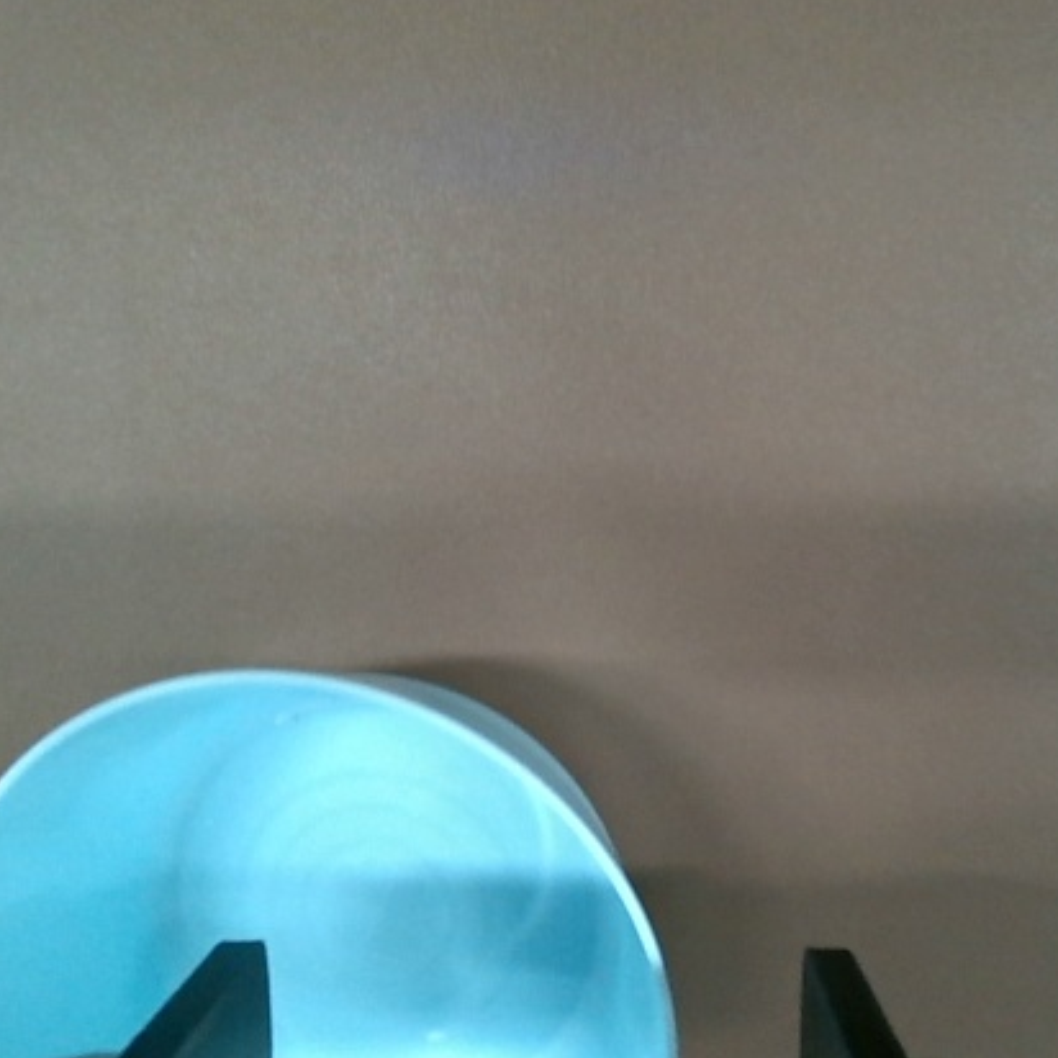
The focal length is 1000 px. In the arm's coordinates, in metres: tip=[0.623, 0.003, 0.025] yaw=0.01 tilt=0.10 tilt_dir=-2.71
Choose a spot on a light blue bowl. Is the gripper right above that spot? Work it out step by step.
Light blue bowl: pixel (476, 1046)
Where the gripper would land: (563, 912)
Error right in the image ≈ -0.018 m
Error up in the image ≈ -0.029 m
Image right, in the arm's axes = (cos(yaw), sin(yaw)) = (cos(0.01), sin(0.01)) = (1.000, 0.010)
Image up, in the arm's axes = (-sin(yaw), cos(yaw)) = (-0.010, 1.000)
Move = error right · image right + error up · image up = -0.018 · (1.000, 0.010) + (-0.029) · (-0.010, 1.000) = (-0.018, -0.029) m
Target = tip + move = (0.623, 0.003) + (-0.018, -0.029) = (0.605, -0.026) m
Distance to move = √((-0.018)² + (-0.029)²) = 0.034 m
Lined up (within 0.02 m)? 0.034 ≥ 0.02, so no
